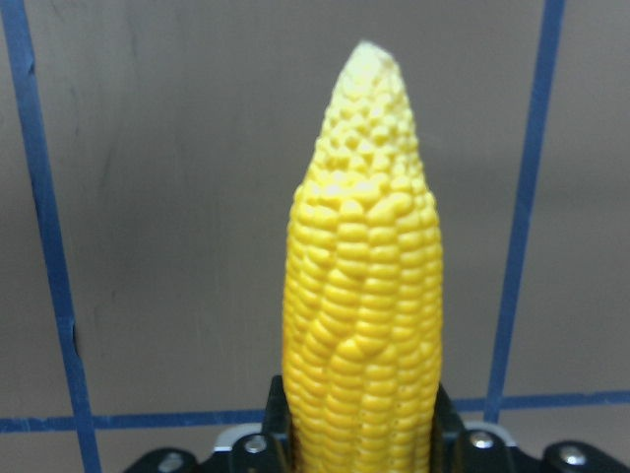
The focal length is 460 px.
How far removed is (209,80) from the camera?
0.207 m

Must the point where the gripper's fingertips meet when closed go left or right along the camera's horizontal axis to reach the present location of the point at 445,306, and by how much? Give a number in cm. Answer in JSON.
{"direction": "right", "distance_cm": 5.8}

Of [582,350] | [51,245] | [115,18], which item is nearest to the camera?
[115,18]

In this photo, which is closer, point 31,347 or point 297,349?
point 297,349

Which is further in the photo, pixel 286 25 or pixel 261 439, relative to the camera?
pixel 286 25

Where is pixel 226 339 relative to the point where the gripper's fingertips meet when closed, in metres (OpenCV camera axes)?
(-0.062, -0.002, 0.087)

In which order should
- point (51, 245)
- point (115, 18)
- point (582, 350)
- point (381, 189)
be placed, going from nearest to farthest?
point (381, 189), point (115, 18), point (51, 245), point (582, 350)

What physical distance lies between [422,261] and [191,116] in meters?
0.148

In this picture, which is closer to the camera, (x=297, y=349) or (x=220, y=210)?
(x=297, y=349)

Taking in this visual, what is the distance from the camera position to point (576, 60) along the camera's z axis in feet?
0.708

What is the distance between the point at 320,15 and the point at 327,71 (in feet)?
0.078

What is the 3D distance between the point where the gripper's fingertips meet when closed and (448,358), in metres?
0.119

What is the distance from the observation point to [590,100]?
0.728ft

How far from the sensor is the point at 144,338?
0.799 feet

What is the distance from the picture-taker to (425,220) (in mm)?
104

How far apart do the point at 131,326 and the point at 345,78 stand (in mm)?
192

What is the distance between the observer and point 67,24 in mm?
196

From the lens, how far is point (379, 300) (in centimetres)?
10.4

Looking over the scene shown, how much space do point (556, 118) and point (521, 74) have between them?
29 mm

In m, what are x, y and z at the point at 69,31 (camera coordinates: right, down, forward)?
(-0.109, -0.089, 0.197)

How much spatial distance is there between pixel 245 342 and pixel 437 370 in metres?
0.149

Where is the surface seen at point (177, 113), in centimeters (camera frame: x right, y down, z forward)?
(-6.5, -5.6, 21.0)

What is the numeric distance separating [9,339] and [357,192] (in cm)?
22.9

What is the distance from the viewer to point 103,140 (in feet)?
0.695

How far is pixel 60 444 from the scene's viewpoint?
0.260m

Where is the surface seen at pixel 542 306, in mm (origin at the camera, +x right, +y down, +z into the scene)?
(126, 40, 256)

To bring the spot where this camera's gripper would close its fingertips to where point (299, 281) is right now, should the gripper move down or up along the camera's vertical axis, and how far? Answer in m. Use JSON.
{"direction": "up", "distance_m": 0.048}
